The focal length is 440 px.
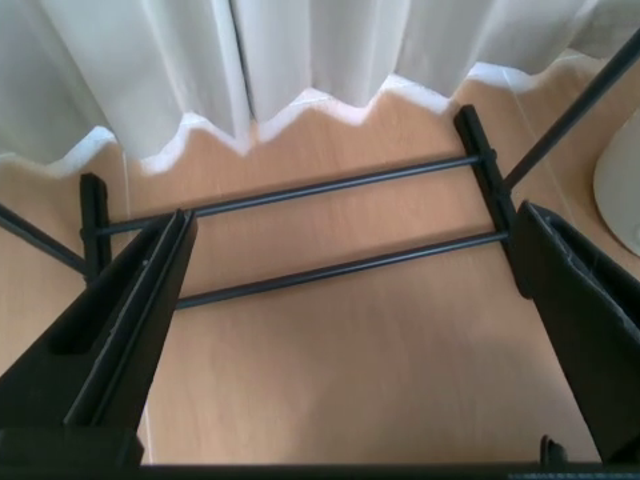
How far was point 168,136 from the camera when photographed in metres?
0.829

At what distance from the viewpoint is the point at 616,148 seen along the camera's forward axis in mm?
773

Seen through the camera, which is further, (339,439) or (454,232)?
(454,232)

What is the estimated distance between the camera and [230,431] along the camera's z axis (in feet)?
2.266

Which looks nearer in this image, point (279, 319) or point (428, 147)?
point (279, 319)

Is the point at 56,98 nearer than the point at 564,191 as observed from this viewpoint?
Yes

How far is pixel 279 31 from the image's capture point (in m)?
0.669

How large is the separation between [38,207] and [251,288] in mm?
445

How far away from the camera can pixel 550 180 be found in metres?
0.865

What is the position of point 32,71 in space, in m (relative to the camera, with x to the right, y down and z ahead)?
(-0.433, -0.254, 0.648)

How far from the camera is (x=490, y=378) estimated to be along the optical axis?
0.725 m

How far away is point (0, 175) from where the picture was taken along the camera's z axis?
841 millimetres

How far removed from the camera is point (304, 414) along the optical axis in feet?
2.300

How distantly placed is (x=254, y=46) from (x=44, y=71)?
32.2 centimetres

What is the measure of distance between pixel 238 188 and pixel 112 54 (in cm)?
31.2

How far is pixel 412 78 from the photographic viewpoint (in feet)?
2.915

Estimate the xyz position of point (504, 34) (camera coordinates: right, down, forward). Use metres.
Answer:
(0.358, -0.400, 0.839)

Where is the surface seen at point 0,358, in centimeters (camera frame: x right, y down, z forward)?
(-53.7, 19.9, 72.3)

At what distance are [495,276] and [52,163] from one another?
863 millimetres

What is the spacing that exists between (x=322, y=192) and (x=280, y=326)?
26.4cm

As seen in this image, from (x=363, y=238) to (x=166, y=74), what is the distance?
0.445 meters
